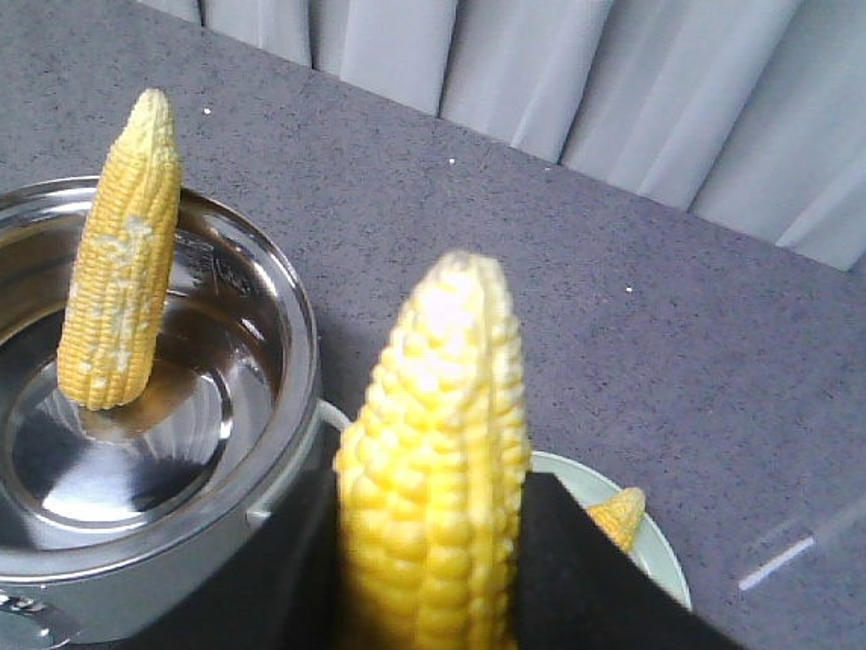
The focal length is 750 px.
(1) What's the length of the vector from the white plate at (591, 488) to the corn cob at (120, 276)? Answer in centimetres.
Solution: 30.8
(2) How much length does the corn cob at (120, 276) have? Answer in centimetres.
Solution: 17.8
